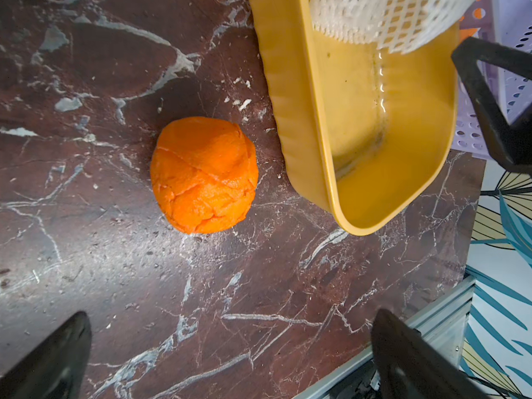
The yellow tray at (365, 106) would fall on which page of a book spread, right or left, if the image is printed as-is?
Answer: right
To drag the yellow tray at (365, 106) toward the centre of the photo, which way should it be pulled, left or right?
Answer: left
